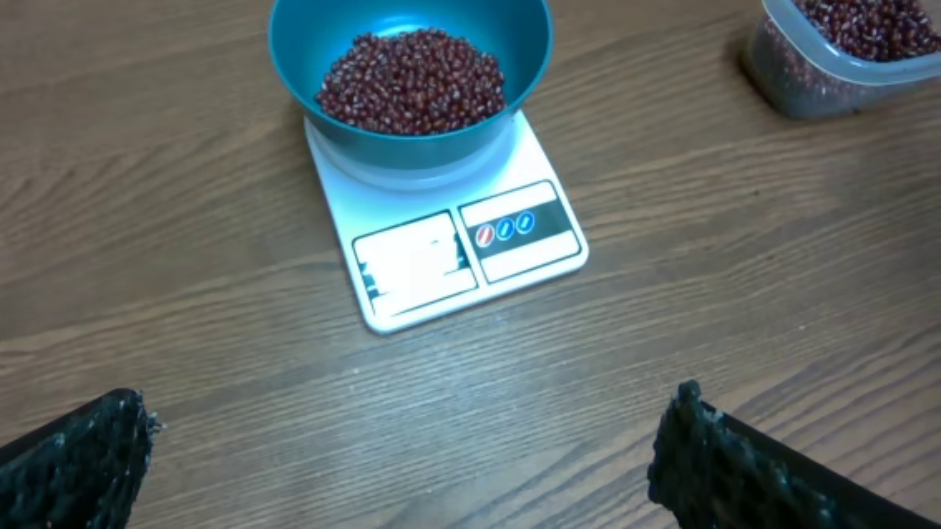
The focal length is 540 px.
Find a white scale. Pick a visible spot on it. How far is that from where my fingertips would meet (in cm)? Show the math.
Where the fingertips would meet: at (407, 423), depth ≈ 9.5 cm
White scale: at (460, 231), depth ≈ 35.2 cm
Forward = object depth - fingertip depth = 35.2 - 9.5 = 25.7 cm
Right of the fingertips ≈ 3.2 cm
Down from the fingertips ≈ -3.4 cm
Total distance = √(forward² + right² + down²) = √(25.7² + 3.2² + (-3.4)²) = 26.1 cm
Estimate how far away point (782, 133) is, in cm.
41.2
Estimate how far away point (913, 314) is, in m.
0.351
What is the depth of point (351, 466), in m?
0.310
